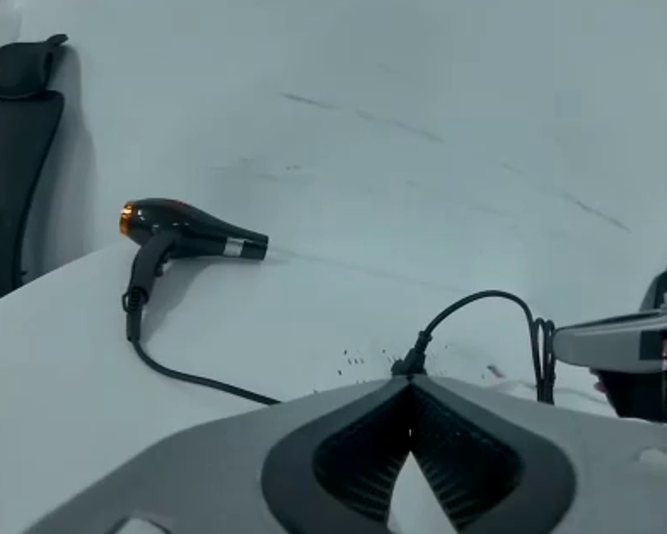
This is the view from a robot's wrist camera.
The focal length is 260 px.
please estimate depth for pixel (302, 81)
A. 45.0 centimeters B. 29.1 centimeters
A
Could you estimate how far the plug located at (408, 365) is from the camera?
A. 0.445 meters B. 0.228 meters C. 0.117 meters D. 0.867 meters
B
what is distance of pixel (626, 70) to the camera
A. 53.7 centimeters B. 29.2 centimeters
B
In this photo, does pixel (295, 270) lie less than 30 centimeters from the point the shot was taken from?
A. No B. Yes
A
